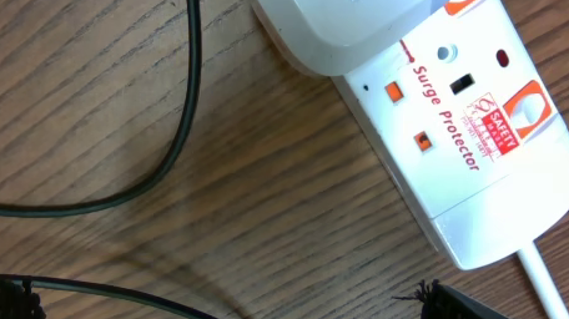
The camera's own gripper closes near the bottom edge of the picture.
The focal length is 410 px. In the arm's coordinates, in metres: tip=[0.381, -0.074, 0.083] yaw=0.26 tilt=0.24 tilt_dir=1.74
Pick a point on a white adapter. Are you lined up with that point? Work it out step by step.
White adapter: at (384, 21)
Going straight down, the gripper lands at: (226, 195)
Offset right in the image ≈ 0.044 m
Offset up in the image ≈ 0.068 m
Image right, in the arm's axes = (cos(yaw), sin(yaw)) = (cos(0.26), sin(0.26)) = (0.966, 0.257)
Image up, in the arm's axes = (-sin(yaw), cos(yaw)) = (-0.257, 0.966)
Move = offset right * image right + offset up * image up = 0.044 * (0.966, 0.257) + 0.068 * (-0.257, 0.966) = (0.025, 0.077) m
Goal = tip + move = (0.381, -0.074) + (0.025, 0.077) = (0.406, 0.003) m
Length of the move = sqrt(0.025^2 + 0.077^2) = 0.081 m
Lined up (within 0.02 m)? 0.081 >= 0.02, so no
